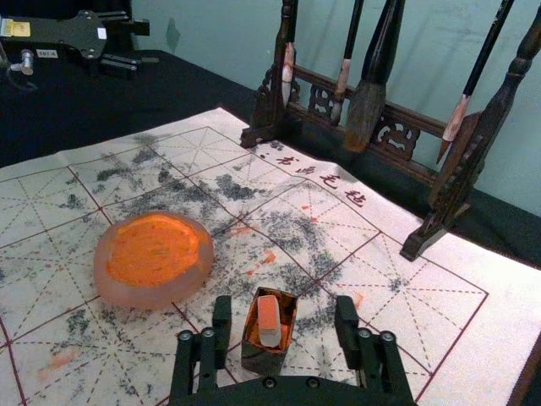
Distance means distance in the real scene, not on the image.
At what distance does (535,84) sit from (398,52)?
151 millimetres

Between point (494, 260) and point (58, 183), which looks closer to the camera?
point (494, 260)

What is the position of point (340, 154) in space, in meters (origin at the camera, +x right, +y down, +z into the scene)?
(0.095, -0.065, 0.442)

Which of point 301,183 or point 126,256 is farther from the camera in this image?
point 301,183

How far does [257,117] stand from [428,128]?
0.22m

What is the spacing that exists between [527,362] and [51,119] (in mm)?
591

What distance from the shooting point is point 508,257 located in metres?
0.30

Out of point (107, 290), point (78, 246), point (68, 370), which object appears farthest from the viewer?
point (78, 246)

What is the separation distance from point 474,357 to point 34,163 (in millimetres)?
466

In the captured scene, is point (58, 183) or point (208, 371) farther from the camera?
point (58, 183)

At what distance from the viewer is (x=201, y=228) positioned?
29.2 cm

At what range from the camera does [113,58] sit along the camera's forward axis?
0.35 m

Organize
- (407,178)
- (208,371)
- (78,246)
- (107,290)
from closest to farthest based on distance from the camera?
(208,371)
(107,290)
(78,246)
(407,178)

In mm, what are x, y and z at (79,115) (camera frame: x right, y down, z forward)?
(-282, -131, 491)

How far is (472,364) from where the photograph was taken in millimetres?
221

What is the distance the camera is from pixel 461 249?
307mm

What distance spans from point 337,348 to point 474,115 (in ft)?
0.68

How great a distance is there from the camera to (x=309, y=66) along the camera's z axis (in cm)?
52.3

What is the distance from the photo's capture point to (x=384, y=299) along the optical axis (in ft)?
0.85

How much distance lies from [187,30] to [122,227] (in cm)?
59.2

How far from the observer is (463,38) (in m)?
0.36

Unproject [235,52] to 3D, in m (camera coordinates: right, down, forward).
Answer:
(-0.063, -0.289, 0.633)

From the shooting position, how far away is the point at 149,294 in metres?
0.24
